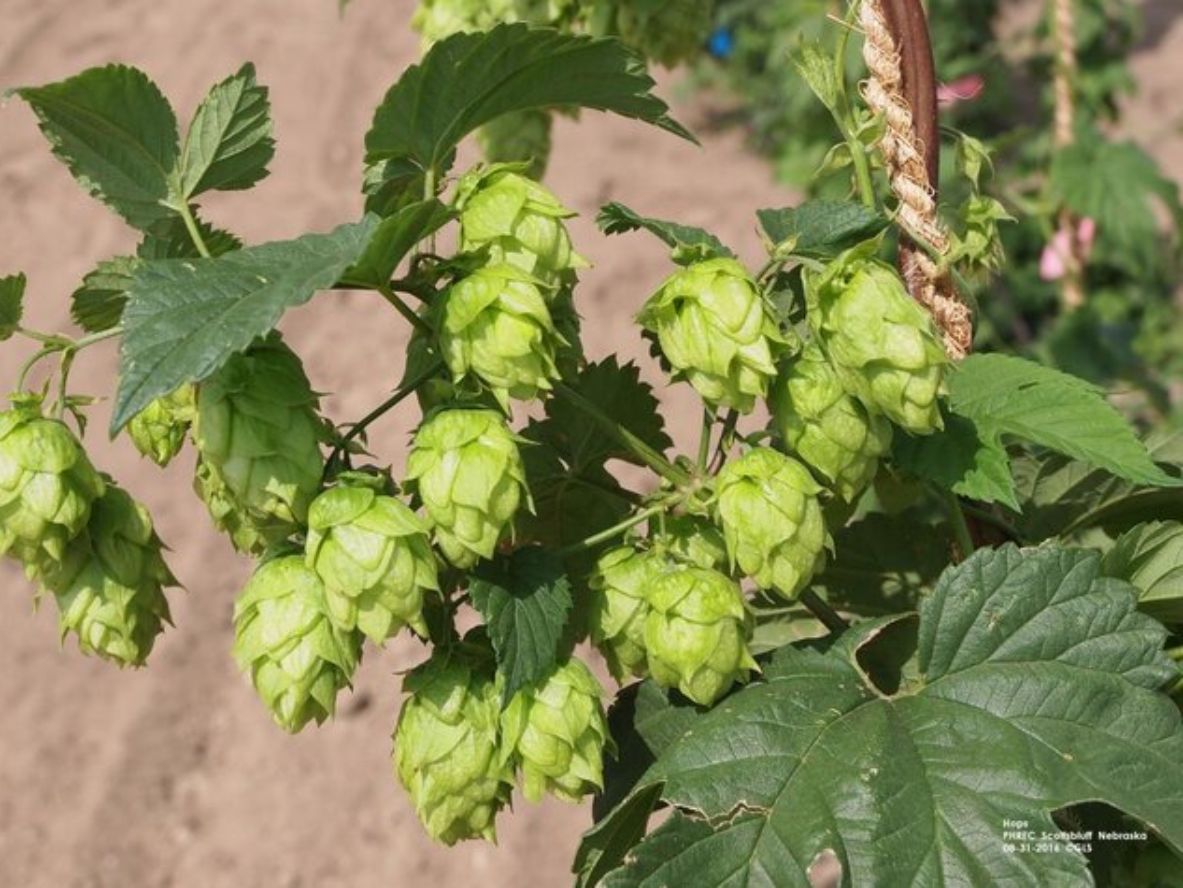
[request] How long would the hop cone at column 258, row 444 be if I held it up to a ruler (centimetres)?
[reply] 4 cm
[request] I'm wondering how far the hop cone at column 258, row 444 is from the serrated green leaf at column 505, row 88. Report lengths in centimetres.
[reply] 10 cm
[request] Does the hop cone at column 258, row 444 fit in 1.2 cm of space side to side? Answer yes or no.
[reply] No
